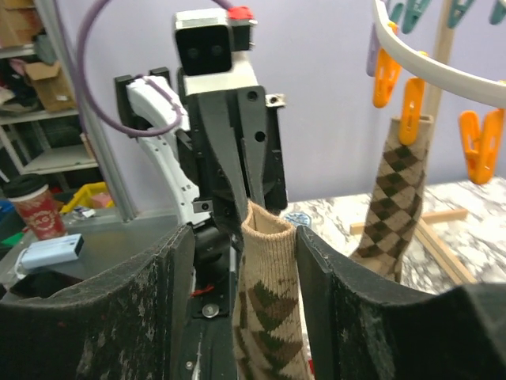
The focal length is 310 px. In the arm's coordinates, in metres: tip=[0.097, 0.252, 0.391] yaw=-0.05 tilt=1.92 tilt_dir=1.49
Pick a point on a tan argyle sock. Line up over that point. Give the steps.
Tan argyle sock: at (269, 301)
Going straight down, the gripper lands at: (243, 232)
Error right in the picture ≈ 0.010 m
Error up in the picture ≈ -0.023 m
Picture right, in the arm's axes = (cos(yaw), sin(yaw)) = (cos(-0.05), sin(-0.05)) = (0.999, -0.050)
Picture up, in the arm's axes = (-sin(yaw), cos(yaw)) = (0.050, 0.999)
Move = error right * picture right + error up * picture up = 0.010 * (0.999, -0.050) + (-0.023) * (0.050, 0.999) = (0.009, -0.023) m
New position = tip + move = (0.097, 0.252) + (0.009, -0.023) = (0.106, 0.229) m
Distance to move = sqrt(0.009^2 + (-0.023)^2) = 0.025 m
Lined up to begin with (within 0.02 m)? 0.025 >= 0.02, so no
